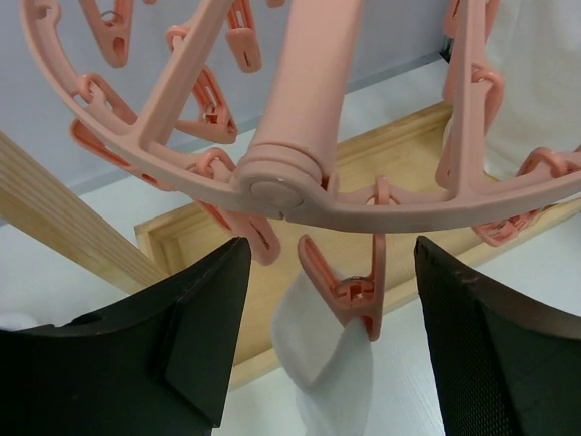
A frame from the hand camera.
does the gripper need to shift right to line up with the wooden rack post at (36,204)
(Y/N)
N
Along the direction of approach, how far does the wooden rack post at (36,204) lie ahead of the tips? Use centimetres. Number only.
6.1
